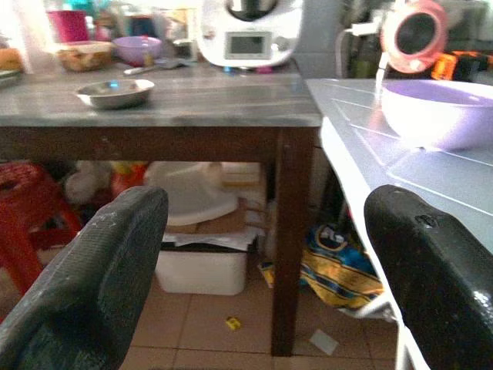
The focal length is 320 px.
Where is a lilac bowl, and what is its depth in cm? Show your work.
Pixel: (132, 48)
Opposite edges: (116, 51), (160, 51)
Span in the image = 160 - 116 = 44 px
Physical span ~ 12.8 cm
Distance from the camera = focal length * physical span / span in the image = 320 * 12.8 / 44 = 93.1 cm
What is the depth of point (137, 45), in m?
0.982
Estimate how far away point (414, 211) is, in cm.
8.1
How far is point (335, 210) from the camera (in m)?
1.033
